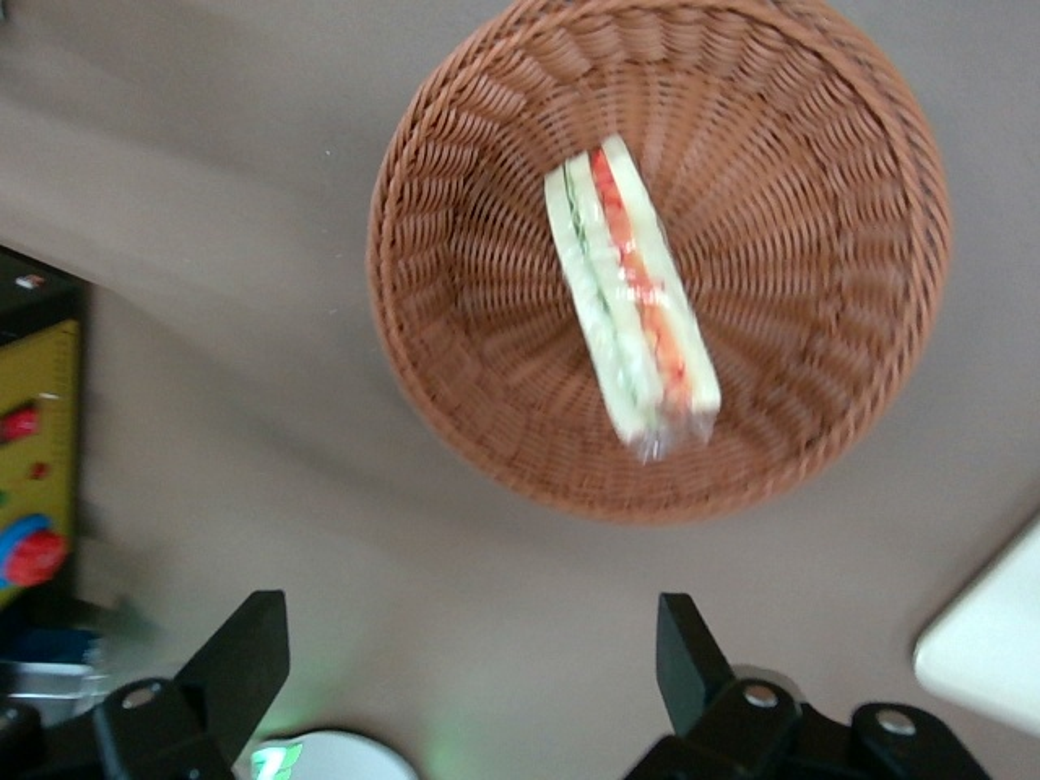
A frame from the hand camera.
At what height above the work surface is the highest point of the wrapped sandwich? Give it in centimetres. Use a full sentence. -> Measured up from the work surface, the highest point of the wrapped sandwich is at 12.8 cm.
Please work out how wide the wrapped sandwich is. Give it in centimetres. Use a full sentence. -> The wrapped sandwich is roughly 4.9 cm across.
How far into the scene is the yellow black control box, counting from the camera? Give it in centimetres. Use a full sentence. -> Seen from the camera, the yellow black control box lies at a depth of 39.5 cm.
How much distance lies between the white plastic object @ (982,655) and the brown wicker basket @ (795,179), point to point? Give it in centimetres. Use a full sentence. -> The 3D distance between the white plastic object @ (982,655) and the brown wicker basket @ (795,179) comes to 38.0 cm.
